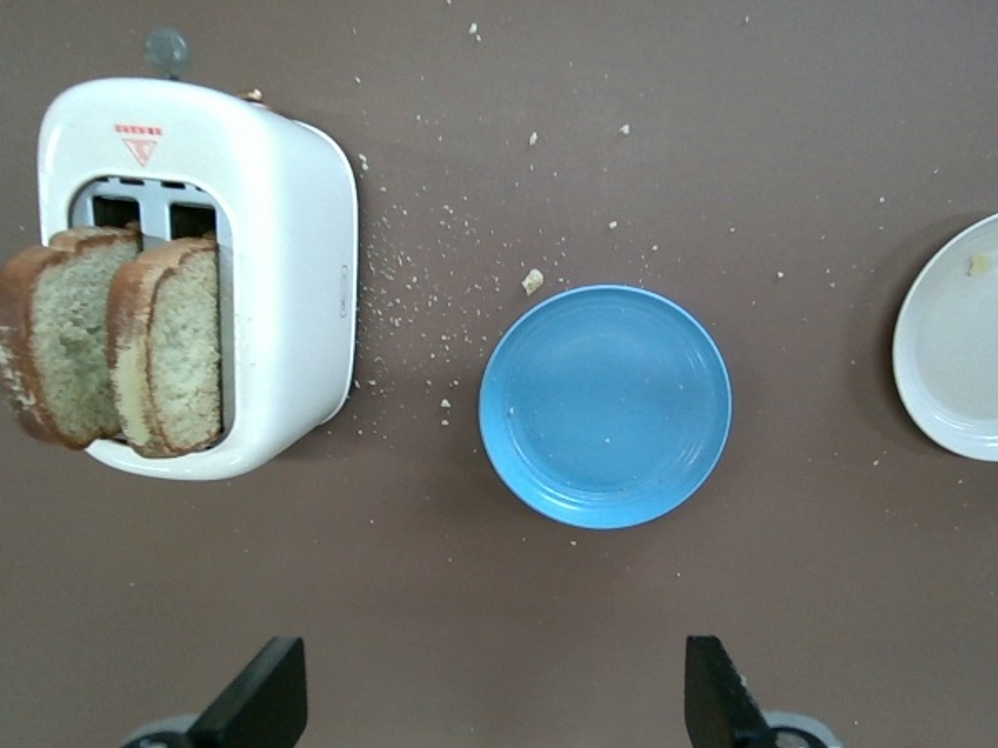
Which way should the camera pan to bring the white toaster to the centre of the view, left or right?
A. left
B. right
A

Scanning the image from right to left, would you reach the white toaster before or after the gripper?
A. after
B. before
A

